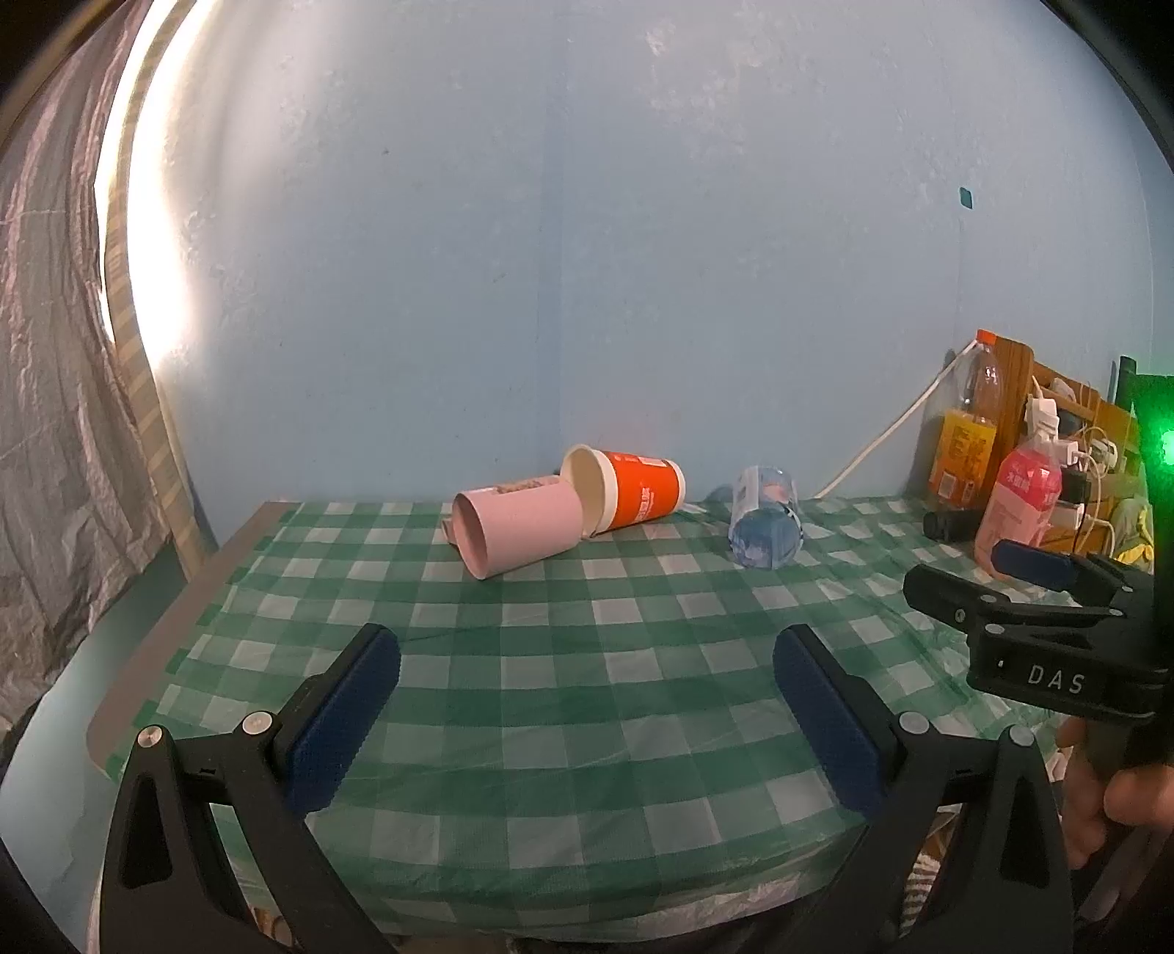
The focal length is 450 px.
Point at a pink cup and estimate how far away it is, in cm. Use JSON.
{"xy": [507, 525], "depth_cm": 34.6}
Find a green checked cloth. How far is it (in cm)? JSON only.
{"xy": [585, 756], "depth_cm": 22.3}
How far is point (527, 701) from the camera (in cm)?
25.8
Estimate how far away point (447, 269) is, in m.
0.392
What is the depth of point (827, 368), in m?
0.469
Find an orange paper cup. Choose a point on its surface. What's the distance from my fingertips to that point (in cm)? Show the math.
Where the fingertips would meet: at (583, 611), depth ≈ 13.1 cm
Orange paper cup: at (621, 488), depth ≈ 41.1 cm
Ahead = object depth - fingertip depth = 41.1 - 13.1 = 28.0 cm
Right of the fingertips ≈ 3.5 cm
Down from the fingertips ≈ -3.9 cm
Straight-line distance = sqrt(ahead^2 + right^2 + down^2) = sqrt(28.0^2 + 3.5^2 + (-3.9)^2) = 28.5 cm
